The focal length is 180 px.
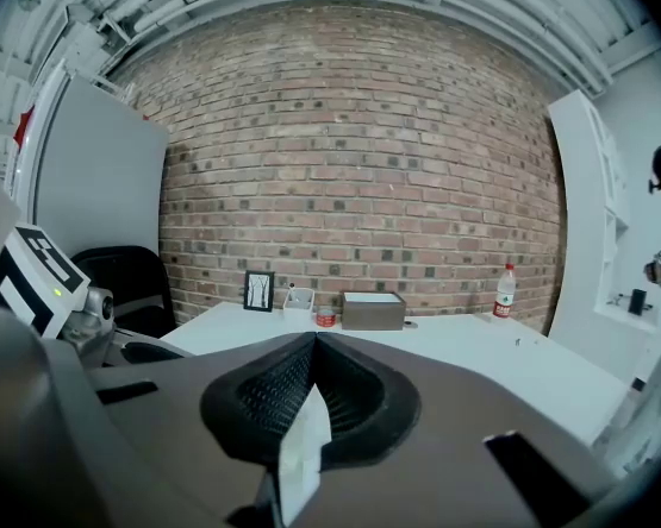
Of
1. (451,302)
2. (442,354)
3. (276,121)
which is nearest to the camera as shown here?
(442,354)

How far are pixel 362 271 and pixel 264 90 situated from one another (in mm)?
854

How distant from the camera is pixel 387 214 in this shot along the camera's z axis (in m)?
0.615

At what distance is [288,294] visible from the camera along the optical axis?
62.4 cm

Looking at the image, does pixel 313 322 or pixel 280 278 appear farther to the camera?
pixel 280 278

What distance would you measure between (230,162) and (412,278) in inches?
33.27

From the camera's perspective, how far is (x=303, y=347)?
98 millimetres

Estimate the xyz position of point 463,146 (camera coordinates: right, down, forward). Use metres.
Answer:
(0.558, -0.467, 0.558)

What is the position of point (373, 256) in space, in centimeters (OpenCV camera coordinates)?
(15.5, -2.7, 64.1)

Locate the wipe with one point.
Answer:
(298, 454)

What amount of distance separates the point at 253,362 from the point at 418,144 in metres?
0.794

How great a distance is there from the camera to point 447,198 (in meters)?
0.598

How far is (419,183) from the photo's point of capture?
593 millimetres

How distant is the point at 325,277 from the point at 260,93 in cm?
82.2

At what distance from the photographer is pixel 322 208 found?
0.616 m

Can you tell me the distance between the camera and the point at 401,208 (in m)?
0.610

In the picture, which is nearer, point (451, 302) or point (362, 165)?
point (362, 165)

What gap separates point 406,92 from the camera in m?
0.525
